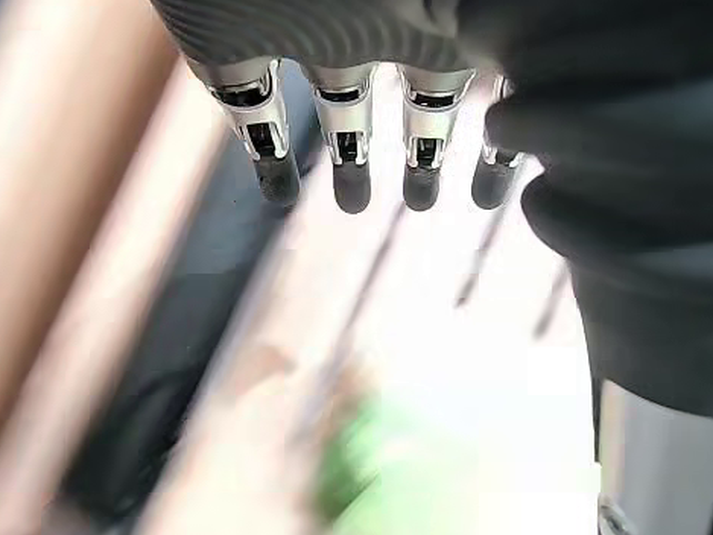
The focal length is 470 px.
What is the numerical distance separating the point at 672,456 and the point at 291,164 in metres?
0.123

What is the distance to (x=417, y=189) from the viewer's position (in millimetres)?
164

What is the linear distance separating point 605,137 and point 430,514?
13.79 inches

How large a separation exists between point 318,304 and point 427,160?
0.787ft

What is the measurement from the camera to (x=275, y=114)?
0.435ft

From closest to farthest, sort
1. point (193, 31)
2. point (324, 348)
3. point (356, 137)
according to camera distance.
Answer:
point (193, 31) < point (356, 137) < point (324, 348)

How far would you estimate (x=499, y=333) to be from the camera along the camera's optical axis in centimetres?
40.8

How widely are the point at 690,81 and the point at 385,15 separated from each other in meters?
0.043

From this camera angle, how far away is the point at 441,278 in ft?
1.319

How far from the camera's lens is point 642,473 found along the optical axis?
6.5 centimetres

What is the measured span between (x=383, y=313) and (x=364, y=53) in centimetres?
31.6

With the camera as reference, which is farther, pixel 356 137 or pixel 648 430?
pixel 356 137

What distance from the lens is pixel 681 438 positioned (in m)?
0.060

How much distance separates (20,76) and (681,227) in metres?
0.339

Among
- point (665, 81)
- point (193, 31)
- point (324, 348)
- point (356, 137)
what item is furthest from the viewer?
point (324, 348)

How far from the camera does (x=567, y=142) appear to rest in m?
0.055

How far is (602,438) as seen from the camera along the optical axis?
0.234 ft

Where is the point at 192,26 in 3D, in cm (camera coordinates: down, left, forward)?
(-3.9, 2.6, 8.3)

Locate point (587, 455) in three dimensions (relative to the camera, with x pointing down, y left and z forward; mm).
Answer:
(171, -210, 410)

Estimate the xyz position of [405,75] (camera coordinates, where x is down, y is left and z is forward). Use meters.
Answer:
(-0.050, -0.013, 0.128)

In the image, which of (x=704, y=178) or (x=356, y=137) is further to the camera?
(x=356, y=137)

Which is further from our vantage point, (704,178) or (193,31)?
(193,31)

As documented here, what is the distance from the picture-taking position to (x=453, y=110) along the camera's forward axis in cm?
14.3
